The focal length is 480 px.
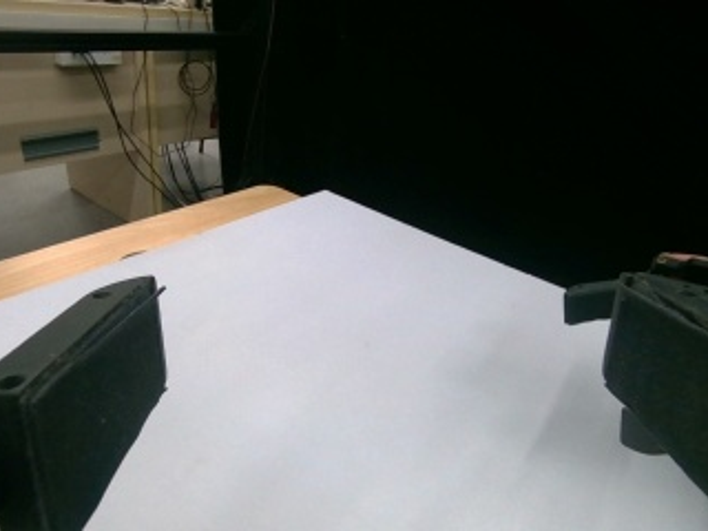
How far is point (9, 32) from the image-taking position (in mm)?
848

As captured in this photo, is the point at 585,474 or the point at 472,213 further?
the point at 472,213

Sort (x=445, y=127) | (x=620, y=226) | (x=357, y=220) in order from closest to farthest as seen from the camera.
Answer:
(x=357, y=220), (x=620, y=226), (x=445, y=127)

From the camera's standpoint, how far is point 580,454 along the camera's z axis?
0.307m

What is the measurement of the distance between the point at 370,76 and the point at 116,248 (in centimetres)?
107.6

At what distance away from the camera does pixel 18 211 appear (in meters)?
1.648

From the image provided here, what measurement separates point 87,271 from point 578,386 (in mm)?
402

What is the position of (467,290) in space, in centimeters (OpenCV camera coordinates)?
(10.7, 2.4, 46.1)

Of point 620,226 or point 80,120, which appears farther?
point 80,120

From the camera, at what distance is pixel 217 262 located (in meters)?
0.438

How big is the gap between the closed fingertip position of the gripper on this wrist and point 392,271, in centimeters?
35.8

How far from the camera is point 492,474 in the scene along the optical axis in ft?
0.929

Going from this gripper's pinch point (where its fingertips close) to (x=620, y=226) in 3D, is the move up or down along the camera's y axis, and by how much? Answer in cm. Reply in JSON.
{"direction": "up", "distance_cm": 8.9}

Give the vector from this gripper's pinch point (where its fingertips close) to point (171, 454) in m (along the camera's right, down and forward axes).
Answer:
(-0.106, 0.098, 0.147)

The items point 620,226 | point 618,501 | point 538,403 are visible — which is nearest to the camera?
point 618,501

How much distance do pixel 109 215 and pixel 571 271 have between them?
5.037 ft

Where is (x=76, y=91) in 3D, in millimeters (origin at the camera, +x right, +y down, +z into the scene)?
(-769, -481, 1278)

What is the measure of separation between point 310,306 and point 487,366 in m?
0.148

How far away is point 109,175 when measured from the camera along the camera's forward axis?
1681 millimetres

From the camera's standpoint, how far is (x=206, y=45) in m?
1.192

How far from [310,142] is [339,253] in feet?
3.779

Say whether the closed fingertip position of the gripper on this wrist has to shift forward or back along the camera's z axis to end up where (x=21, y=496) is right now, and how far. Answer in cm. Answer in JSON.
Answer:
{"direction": "back", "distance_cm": 5.6}

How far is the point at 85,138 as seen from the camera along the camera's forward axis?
1.353 m

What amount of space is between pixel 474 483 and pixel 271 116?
1.312m

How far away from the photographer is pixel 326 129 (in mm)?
1537

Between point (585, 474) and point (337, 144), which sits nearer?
point (585, 474)

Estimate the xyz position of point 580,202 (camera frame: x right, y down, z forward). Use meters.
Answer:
(0.498, -0.139, 1.077)
